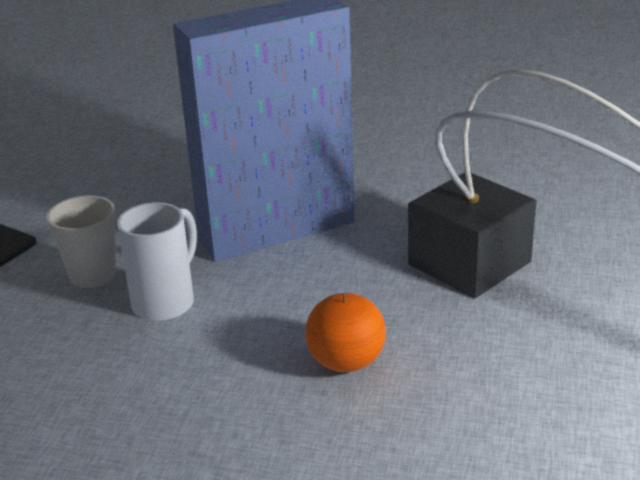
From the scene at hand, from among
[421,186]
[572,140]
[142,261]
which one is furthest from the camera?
[421,186]

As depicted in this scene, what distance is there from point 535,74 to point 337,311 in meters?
0.31

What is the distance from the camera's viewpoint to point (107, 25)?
6.333 feet

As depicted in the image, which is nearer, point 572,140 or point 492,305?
point 572,140

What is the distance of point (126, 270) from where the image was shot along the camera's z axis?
1112 mm

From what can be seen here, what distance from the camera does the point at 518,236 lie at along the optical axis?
115.0 cm

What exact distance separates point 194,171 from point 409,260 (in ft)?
0.89

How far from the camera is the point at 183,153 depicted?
1.47m

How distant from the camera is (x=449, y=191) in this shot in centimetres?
116.9

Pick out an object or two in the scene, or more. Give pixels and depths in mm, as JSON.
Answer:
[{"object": "mug", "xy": [158, 259], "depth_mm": 1086}, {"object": "cup", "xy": [85, 243], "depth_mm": 1145}]

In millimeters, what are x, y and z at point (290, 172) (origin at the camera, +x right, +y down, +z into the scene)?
(-35, -80, 1208)

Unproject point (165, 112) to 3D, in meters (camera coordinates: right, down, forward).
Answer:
(-0.240, -0.198, 1.589)

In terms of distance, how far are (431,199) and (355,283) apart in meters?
0.13

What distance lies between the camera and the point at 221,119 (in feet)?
3.72

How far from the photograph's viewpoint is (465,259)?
1.12 meters

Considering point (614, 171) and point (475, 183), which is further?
point (614, 171)

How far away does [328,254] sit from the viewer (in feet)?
4.02

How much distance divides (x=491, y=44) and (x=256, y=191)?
2.426 ft
